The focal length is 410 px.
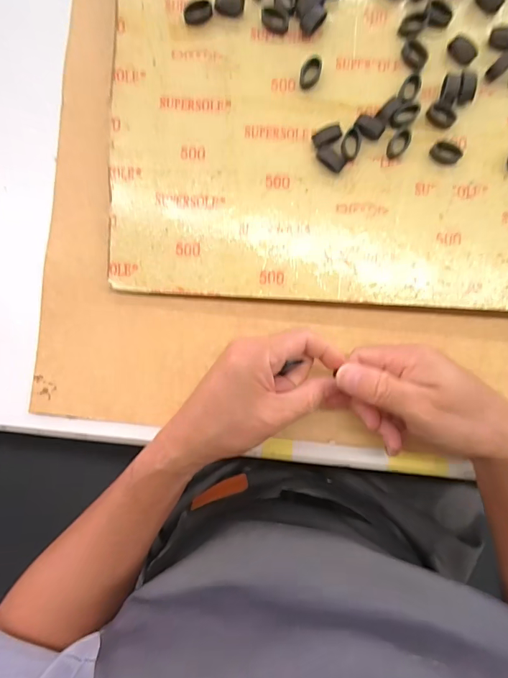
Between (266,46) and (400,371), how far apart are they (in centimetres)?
26.0

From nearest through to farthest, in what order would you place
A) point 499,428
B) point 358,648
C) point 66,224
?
1. point 358,648
2. point 499,428
3. point 66,224

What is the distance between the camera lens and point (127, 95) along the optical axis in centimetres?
32.0

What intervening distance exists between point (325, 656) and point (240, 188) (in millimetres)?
303

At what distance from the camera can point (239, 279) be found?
0.321 metres

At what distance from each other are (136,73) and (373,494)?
17.72 inches

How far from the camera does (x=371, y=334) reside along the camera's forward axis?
1.093 ft

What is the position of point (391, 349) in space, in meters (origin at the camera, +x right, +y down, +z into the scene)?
(0.095, 0.007, 0.284)

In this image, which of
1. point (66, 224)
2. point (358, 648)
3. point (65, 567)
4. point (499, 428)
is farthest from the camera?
point (66, 224)

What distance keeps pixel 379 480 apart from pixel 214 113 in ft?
1.309

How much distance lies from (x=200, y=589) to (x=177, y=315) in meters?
0.197

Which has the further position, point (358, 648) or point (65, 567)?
point (65, 567)

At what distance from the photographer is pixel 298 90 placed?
0.319 meters

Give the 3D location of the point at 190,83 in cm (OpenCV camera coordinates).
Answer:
(-4.8, -19.3, 31.9)

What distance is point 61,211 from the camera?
335mm

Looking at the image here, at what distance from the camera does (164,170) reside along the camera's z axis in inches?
12.61

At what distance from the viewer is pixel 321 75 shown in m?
0.319

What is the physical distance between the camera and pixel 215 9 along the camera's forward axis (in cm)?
31.6

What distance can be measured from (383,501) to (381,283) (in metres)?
0.258

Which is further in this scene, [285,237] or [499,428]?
[285,237]

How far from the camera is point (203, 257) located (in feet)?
1.055

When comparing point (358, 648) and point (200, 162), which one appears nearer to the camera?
point (358, 648)

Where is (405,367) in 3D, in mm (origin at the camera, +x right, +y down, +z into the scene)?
(100, 19, 273)
